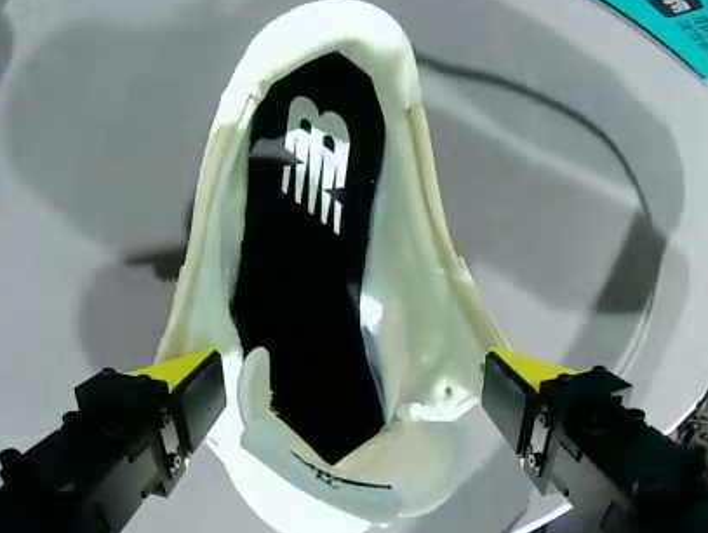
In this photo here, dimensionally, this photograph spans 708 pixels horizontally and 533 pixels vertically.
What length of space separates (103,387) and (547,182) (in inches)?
11.22

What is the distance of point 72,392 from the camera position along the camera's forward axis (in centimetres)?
18.4

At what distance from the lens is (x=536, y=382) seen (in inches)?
3.23

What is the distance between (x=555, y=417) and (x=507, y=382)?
0.024m

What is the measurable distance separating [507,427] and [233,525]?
10.18 inches

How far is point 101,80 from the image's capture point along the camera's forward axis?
155 millimetres

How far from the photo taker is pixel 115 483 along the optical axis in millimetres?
50

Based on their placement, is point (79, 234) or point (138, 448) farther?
point (79, 234)

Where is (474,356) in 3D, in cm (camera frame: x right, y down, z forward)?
(4.1, 3.1, 12.0)

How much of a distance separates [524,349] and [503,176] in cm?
13.8

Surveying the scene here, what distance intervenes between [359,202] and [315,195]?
0.066 feet

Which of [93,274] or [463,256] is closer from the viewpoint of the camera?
[93,274]

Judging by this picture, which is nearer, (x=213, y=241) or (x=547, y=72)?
(x=213, y=241)

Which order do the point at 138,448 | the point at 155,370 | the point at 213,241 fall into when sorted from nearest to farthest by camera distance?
the point at 138,448 → the point at 155,370 → the point at 213,241

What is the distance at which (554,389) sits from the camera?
7.5 centimetres

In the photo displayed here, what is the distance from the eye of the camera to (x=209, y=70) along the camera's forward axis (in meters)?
0.173

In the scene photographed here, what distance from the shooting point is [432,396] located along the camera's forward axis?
0.134 m

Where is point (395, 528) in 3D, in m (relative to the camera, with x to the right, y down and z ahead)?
(0.038, 0.246, 0.279)

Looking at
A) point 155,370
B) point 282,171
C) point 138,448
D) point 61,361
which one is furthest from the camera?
point 61,361

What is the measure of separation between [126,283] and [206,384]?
125 mm

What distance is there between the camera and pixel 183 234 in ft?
0.616

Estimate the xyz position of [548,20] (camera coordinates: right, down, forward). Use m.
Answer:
(0.163, -0.197, 0.222)

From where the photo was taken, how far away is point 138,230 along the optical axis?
0.591 ft
